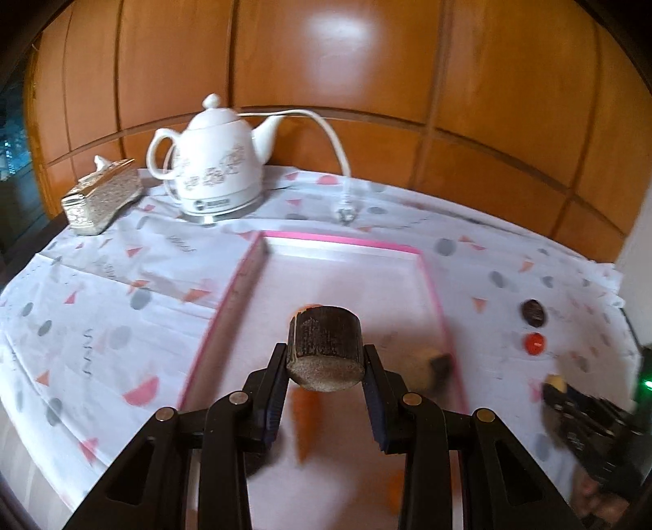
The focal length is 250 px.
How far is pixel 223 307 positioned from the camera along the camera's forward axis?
0.632ft

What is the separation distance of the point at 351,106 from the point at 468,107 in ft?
0.704

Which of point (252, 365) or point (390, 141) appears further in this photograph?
point (390, 141)

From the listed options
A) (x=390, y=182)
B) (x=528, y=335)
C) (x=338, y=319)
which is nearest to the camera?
(x=338, y=319)

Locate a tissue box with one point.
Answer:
(102, 196)

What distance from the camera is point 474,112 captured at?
0.306m

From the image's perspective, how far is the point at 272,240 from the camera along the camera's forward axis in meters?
0.280

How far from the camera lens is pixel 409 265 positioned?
0.283 m

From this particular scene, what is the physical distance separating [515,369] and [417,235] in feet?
0.751

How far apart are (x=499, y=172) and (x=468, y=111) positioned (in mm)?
138

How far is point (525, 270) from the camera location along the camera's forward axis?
31.3 cm

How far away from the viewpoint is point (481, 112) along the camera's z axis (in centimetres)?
30.1

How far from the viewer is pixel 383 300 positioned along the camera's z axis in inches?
9.73

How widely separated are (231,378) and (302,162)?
410mm

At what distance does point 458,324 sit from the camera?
236 millimetres

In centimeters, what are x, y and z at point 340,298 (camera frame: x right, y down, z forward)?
(1.7, 1.4, 24.4)

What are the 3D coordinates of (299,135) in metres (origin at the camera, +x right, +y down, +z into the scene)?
(-0.045, -0.277, 0.407)

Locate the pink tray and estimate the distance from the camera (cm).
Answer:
[338, 241], 27.8 cm

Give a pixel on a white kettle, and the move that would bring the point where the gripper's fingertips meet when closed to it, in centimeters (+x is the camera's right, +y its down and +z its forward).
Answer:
(216, 171), offset (-14.7, -19.0, 16.8)

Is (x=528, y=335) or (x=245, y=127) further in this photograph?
(x=245, y=127)
